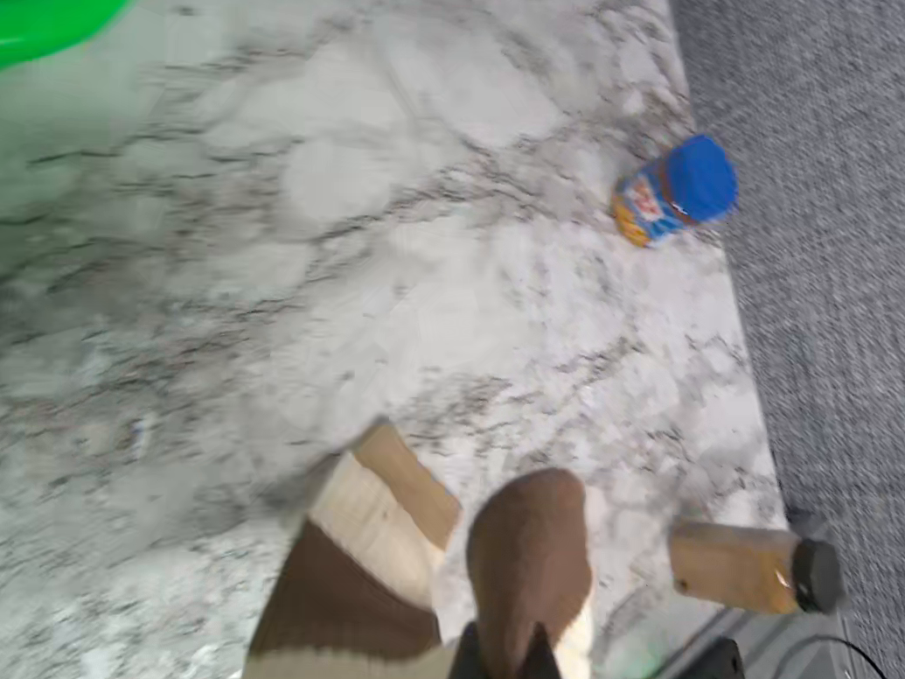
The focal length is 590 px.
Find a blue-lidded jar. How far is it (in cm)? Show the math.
Location: (679, 191)
Edges: (656, 160), (690, 225)
Apparent size = sqrt((690 - 656)**2 + (225 - 160)**2) = 73 px
Physical size ~ 5.0 cm
Depth = focal length * physical size / apparent size = 590 * 5.0 / 73 = 40.4 cm
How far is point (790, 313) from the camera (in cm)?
60.3
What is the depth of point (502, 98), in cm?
40.7
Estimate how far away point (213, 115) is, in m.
0.283
